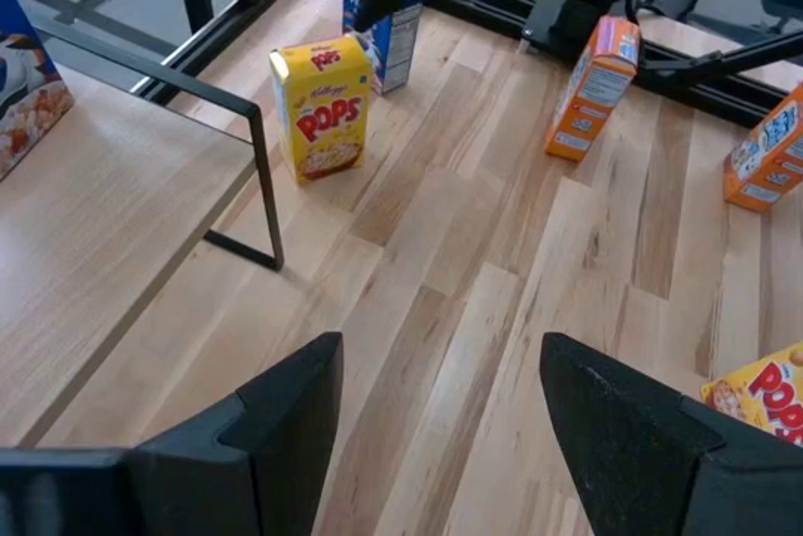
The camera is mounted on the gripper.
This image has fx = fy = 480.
Prompt: how much further forward from fingertips to the yellow cereal box near <320, 69>
Report lengths in cm. No need to be exact.
Response: 31 centimetres

Prompt: Please tell me if, in the camera image, the end effector must shift up or down to be aimed at the yellow cereal box near <320, 69>.
Response: Up

Prompt: To get the tool pointing straight at the blue cereal box near <0, 101>, which way do I go and by how much, in cm? No need to be exact.
Response: 22 centimetres to the left and 5 centimetres up

Prompt: Depth of the blue cereal box near <0, 101> from the viewer, in cm? No need to be exact.
Response: 25 centimetres

Prompt: do i go right to grab the yellow cereal box near <320, 69>? Yes or no?
Response: No

